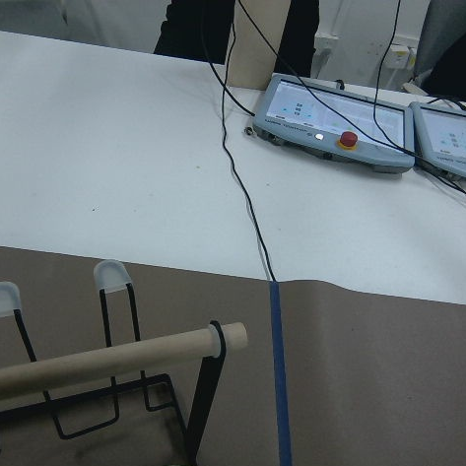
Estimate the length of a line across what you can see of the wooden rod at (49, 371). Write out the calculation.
Real size ≈ 1.3 cm
Edge pixels: (47, 359), (53, 387)
Apparent size = √((53 − 47)² + (387 − 359)²) = 29 px
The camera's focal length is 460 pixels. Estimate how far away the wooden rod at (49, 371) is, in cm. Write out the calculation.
Distance = focal length × real size / apparent size = 460 × 1.3 / 29 = 20.6 cm
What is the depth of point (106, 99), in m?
0.90
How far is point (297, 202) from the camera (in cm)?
75.4
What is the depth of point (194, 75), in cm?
100.5
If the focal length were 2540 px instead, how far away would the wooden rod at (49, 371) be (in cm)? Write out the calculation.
Distance = focal length × real size / apparent size = 2540 × 1.3 / 29 = 113.9 cm
